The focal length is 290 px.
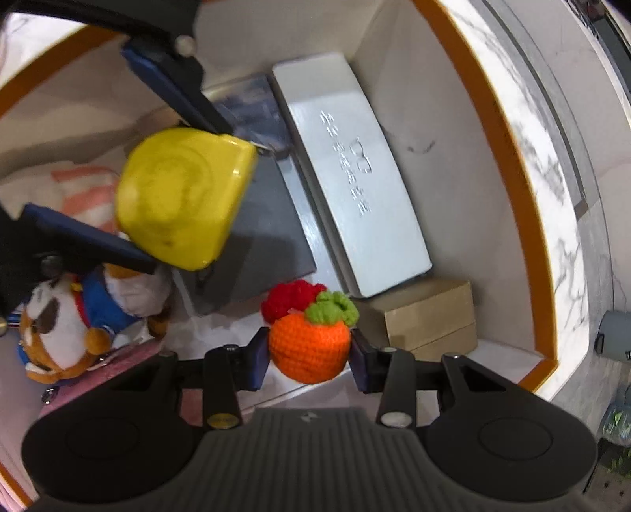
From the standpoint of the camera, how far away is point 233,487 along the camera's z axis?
0.04 metres

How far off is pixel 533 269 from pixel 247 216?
0.516ft

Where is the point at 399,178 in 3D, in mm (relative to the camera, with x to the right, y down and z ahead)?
(51, -60, 178)

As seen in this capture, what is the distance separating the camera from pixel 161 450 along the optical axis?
0.142 ft

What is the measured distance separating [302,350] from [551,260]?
33.2 cm

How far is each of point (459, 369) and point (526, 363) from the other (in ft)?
0.32

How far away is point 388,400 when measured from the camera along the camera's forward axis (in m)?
0.07

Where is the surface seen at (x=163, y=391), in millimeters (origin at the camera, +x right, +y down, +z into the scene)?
(-41, 31, 64)

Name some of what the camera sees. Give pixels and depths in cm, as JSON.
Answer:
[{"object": "crocheted orange", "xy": [310, 347], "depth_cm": 11.4}]

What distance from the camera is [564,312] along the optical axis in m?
0.28

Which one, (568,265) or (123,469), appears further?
(568,265)

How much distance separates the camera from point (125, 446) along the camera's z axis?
4.2 cm

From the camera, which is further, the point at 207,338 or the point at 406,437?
the point at 207,338

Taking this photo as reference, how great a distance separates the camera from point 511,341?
0.491 feet

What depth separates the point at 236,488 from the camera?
0.122ft

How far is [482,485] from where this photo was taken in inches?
1.38

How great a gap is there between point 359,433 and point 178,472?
0.119 feet
